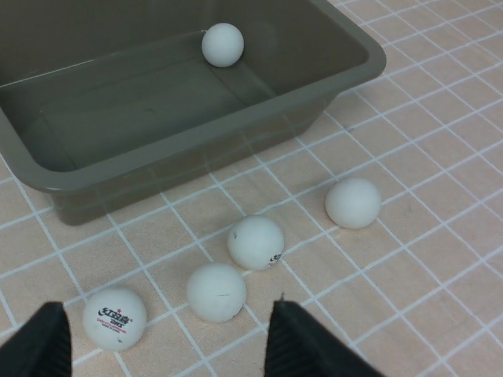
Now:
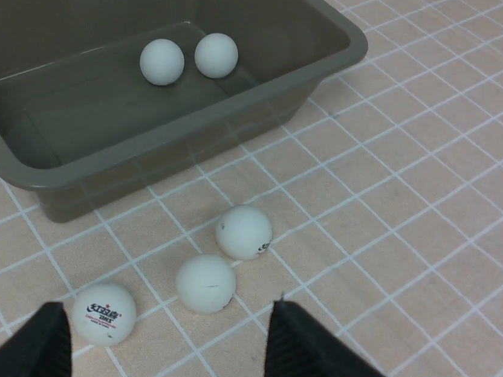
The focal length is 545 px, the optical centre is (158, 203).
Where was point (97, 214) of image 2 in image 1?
[110, 218]
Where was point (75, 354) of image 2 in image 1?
[83, 357]
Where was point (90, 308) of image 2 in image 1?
[101, 312]
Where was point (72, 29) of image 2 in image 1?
[91, 33]
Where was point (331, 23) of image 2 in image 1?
[350, 37]
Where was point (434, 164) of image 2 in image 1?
[448, 181]
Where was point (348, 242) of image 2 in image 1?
[360, 256]
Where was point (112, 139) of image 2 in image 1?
[127, 144]
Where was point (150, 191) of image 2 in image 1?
[163, 197]
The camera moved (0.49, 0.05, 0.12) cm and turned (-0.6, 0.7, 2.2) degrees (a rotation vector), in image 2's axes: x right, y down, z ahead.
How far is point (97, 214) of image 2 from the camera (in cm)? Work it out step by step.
Same point in image 1: (110, 218)
Lens distortion: small
Corrected for the turn = (110, 218) rotated by (0.6, -0.7, -2.2) degrees = (104, 214)
Shift in x = 104 - 97 = 7 px, too small to triangulate
Depth by eye ≈ 40.7 cm
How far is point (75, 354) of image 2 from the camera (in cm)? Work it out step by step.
Same point in image 1: (83, 357)
Lens distortion: small
Corrected for the turn = (83, 357) rotated by (0.6, -0.7, -2.2) degrees = (82, 354)
Shift in x = 82 - 75 = 7 px, too small to triangulate
Depth by eye ≈ 33.6 cm
